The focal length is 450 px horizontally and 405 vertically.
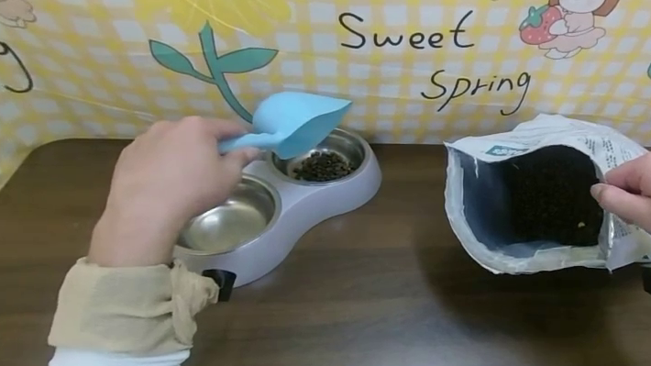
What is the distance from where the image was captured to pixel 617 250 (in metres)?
0.33

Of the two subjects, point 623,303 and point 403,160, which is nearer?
point 623,303

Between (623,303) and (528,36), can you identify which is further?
(528,36)

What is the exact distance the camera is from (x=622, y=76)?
56.1 cm

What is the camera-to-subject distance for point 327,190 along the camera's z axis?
22.87 inches

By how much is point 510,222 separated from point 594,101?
272mm

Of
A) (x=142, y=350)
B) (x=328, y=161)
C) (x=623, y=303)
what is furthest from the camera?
(x=328, y=161)

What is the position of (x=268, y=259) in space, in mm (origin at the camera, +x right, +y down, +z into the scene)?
(-63, 98, 548)

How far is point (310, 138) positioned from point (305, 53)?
0.357 ft

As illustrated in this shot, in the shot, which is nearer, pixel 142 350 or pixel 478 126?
pixel 142 350

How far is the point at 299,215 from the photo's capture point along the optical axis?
55.9cm

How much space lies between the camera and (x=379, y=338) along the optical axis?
474 millimetres

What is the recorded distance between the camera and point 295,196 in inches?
22.65

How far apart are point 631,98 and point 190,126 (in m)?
0.60

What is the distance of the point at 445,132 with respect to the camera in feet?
2.22

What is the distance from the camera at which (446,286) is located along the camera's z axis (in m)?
0.52

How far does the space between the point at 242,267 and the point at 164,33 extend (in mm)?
291

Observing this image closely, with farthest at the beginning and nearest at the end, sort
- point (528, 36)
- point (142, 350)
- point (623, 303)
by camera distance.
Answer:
point (528, 36) > point (623, 303) > point (142, 350)

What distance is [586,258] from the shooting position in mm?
343

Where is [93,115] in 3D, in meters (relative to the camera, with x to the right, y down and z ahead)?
(-0.299, -0.099, 0.704)

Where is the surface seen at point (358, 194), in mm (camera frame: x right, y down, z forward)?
(44, 18, 612)

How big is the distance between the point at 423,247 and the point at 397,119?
21.7cm

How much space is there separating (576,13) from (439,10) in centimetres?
17.9
